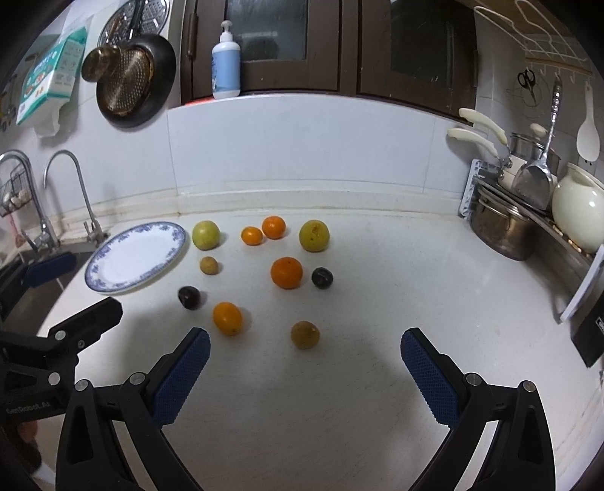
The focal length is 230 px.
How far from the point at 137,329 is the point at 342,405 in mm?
250

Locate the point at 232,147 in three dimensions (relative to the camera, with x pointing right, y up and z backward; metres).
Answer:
(-0.149, 0.229, -0.422)

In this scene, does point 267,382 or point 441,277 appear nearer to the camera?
point 267,382

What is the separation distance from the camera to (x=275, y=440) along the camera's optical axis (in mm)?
147

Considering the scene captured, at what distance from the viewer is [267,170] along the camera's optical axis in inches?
18.07

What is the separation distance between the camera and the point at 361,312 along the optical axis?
269 mm

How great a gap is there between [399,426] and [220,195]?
0.502 metres

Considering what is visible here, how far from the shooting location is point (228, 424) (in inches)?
6.11

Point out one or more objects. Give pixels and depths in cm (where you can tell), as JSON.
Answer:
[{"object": "cream jar", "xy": [577, 219]}, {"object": "empty blue-rimmed white plate", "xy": [136, 257], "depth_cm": 33.8}, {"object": "steel pot", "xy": [504, 230], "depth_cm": 36.4}, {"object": "yellow-green apple", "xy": [314, 235], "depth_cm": 34.2}, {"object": "pan", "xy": [132, 87]}, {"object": "green apple", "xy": [205, 234], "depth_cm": 34.7}]

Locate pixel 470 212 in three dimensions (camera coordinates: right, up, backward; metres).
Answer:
(0.432, 0.124, -0.488)

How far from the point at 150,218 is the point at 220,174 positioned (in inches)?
8.38

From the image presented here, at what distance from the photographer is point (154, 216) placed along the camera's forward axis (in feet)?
1.554

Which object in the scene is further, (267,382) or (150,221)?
(150,221)

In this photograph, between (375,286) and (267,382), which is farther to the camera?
(375,286)

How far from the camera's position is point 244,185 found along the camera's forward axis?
473 millimetres

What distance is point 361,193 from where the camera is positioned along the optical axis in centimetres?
48.9

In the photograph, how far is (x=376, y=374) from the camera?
0.201 m

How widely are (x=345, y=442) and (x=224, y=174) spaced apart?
1.632 feet
